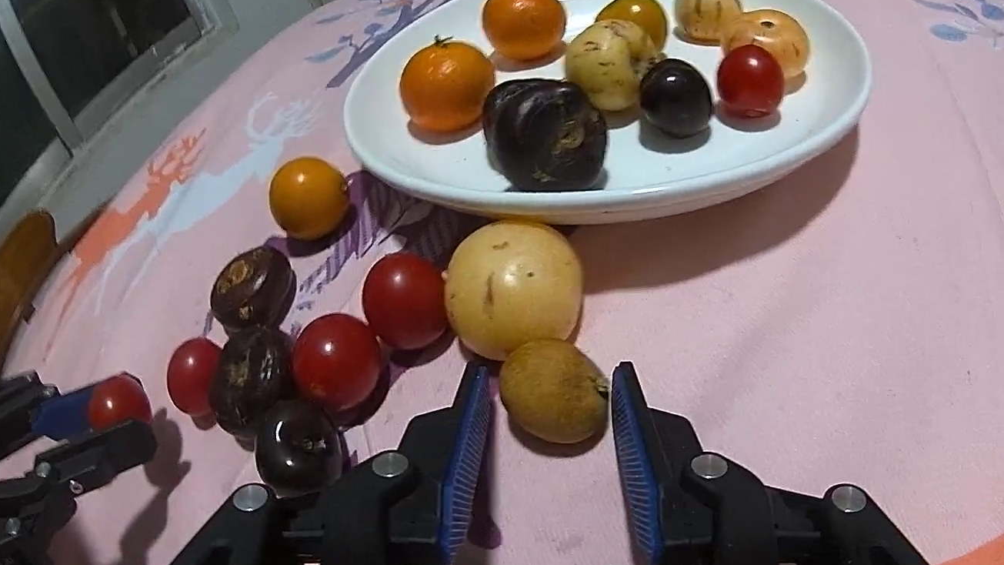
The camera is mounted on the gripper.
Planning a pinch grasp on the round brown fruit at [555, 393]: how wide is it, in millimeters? 27 mm
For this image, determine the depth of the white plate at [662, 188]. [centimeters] 12.6 cm
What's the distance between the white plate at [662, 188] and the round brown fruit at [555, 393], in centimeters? 6.1 cm
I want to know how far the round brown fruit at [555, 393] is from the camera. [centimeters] 11.0 cm
